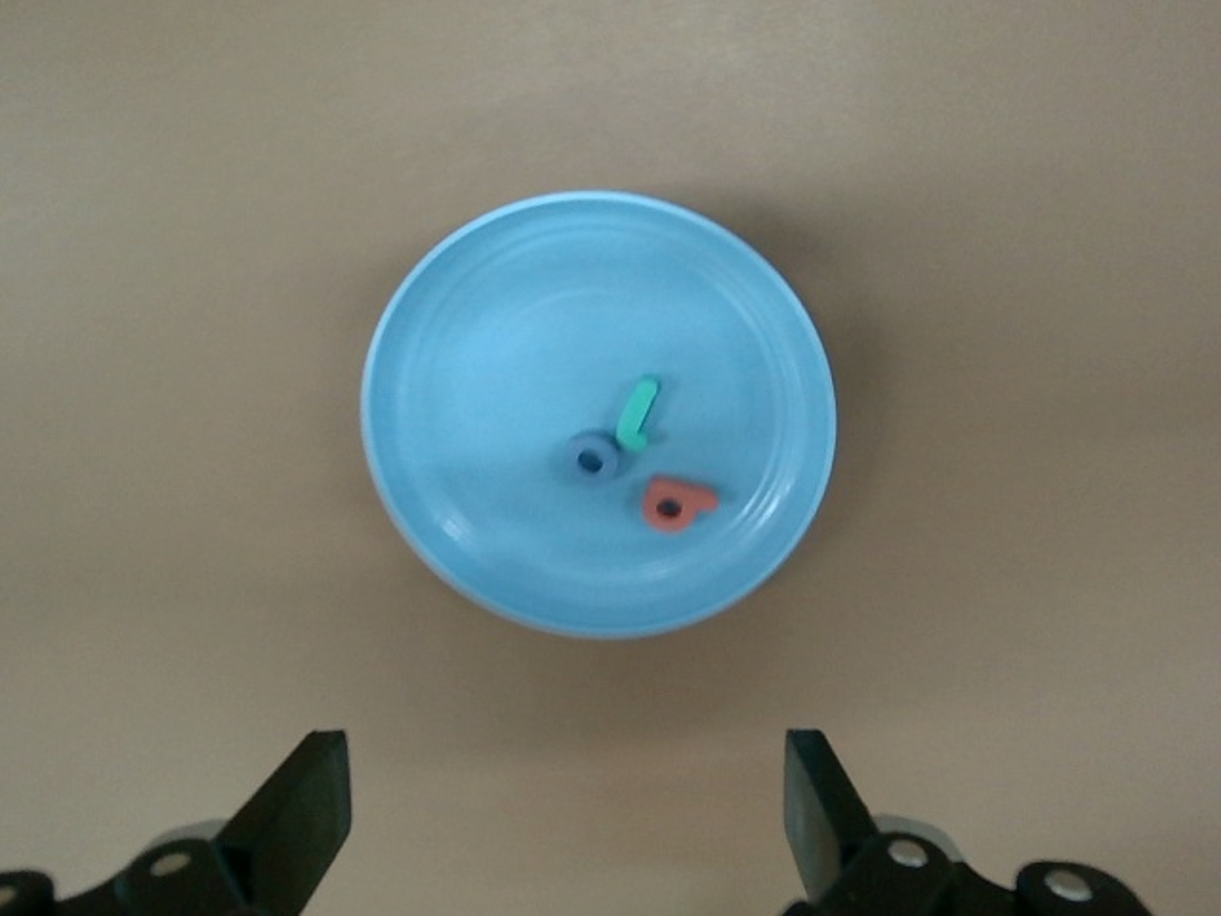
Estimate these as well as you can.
How wide is the blue plate at [516, 344] from the gripper's point of view? Report lengths in millimeters. Just the number.
194

Where along the depth axis is the blue plate at [516, 344], counting from the camera? Report lengths in millimeters. Just the number.
314

